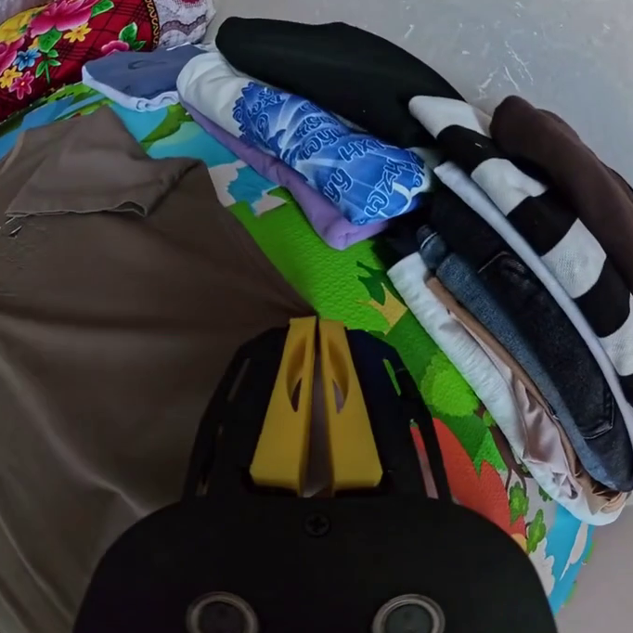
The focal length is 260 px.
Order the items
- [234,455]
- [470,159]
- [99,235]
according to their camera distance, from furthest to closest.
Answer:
[99,235] → [470,159] → [234,455]

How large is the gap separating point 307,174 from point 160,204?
0.17 meters

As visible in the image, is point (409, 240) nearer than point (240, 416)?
No

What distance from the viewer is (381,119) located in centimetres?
19.5

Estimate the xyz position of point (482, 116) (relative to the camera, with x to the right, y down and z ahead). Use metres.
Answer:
(0.170, -0.208, 0.190)

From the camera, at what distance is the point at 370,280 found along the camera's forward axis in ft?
0.98

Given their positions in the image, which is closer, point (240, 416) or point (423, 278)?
point (240, 416)

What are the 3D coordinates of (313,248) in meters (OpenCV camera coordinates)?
(-0.004, -0.080, 0.300)

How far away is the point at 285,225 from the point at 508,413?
0.35 metres

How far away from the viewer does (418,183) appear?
216 millimetres

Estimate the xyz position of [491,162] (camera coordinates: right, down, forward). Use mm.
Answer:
(136, -120, 155)

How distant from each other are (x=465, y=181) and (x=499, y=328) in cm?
14.6

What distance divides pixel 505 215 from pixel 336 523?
22.0cm

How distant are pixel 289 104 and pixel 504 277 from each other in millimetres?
274

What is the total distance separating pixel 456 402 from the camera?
0.26 metres

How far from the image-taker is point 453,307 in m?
0.26

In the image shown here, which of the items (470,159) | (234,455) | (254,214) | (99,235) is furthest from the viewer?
(254,214)

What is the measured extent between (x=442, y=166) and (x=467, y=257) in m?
0.09

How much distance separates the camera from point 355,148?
20.8 cm

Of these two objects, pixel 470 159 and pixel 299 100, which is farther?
pixel 299 100

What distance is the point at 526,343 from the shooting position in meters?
0.20

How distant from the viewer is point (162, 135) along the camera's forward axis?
13.05 inches

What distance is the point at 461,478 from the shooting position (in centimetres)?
22.2
